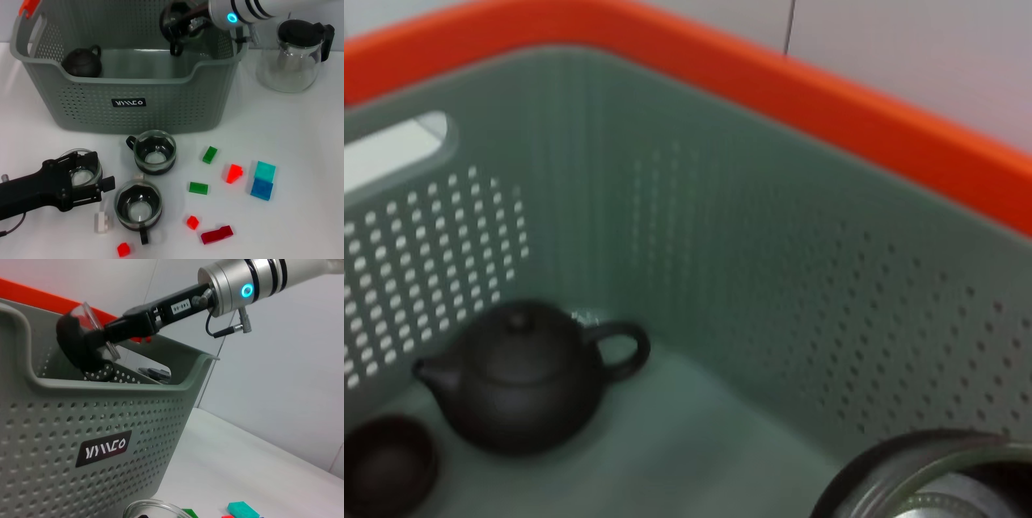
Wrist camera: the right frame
Edge to edge, the dark teapot at (522, 393) spans 8.3 centimeters.
The camera is separated from the dark teapot at (522, 393) by 36.5 centimeters.
